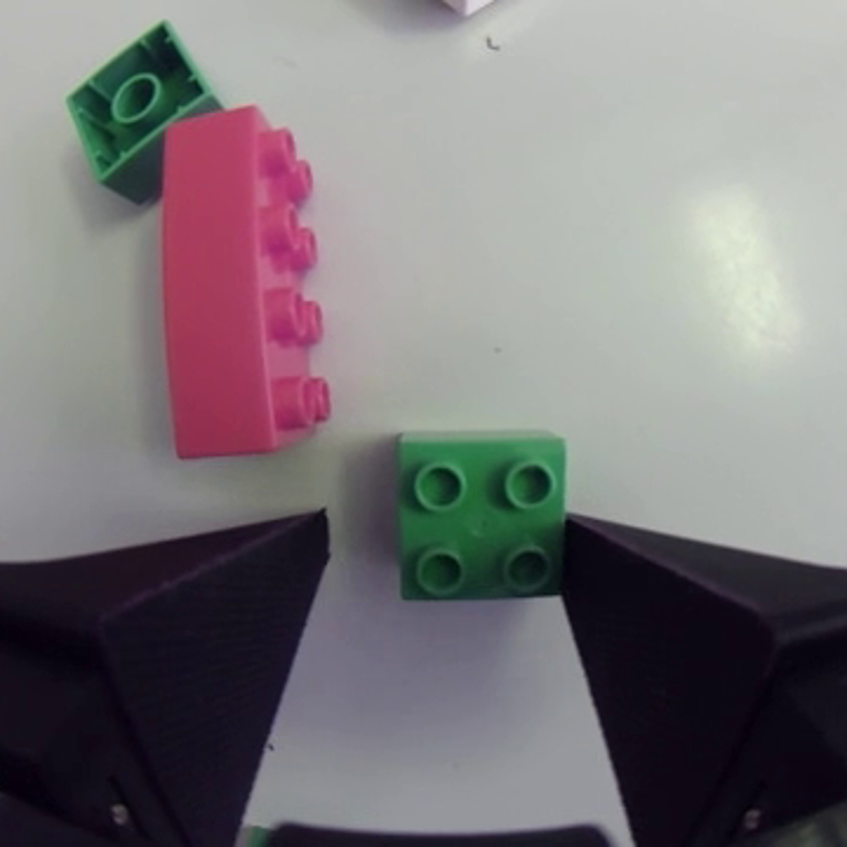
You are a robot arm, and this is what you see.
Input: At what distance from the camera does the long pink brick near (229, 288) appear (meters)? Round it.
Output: Looks like 0.08 meters.
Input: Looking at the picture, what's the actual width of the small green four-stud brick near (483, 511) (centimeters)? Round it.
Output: It's about 3 centimeters across.
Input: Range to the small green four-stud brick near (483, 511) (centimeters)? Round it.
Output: I'd say 11 centimeters.
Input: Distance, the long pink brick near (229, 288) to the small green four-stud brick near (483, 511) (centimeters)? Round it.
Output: They're about 7 centimeters apart.
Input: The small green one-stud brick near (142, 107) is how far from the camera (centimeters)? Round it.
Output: Close to 10 centimeters.
